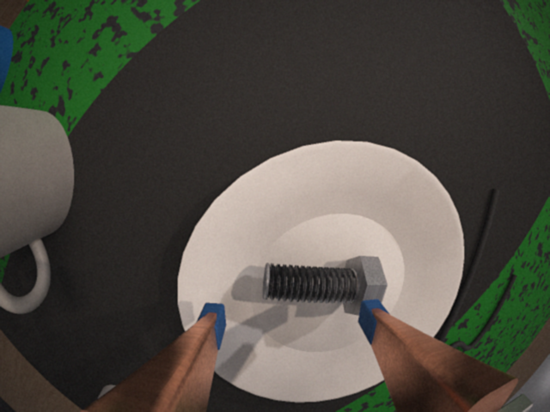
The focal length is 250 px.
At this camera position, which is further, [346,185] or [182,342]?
[346,185]

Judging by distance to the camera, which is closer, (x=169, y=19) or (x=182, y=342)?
(x=182, y=342)

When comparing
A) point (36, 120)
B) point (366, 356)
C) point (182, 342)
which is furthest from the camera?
point (366, 356)

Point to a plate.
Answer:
(320,228)

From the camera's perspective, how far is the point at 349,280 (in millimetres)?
119

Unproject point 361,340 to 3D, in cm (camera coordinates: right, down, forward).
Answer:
(6.2, 9.6, 15.5)

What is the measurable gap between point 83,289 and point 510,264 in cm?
37.0

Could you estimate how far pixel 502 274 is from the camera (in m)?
0.16

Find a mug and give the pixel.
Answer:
(32, 191)

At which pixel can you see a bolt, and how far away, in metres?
[327,283], 0.118 metres

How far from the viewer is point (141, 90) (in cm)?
11.7

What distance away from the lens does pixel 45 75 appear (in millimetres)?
106

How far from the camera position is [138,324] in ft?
0.48

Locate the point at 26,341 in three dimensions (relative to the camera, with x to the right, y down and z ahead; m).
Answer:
(-0.270, 0.147, 0.146)

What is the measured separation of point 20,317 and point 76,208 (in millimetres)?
170

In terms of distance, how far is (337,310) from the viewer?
0.15 m

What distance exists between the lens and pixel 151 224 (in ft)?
0.44

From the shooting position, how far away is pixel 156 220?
13.3cm

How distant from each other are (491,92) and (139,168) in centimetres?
25.4

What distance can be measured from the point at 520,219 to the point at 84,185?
0.35 meters
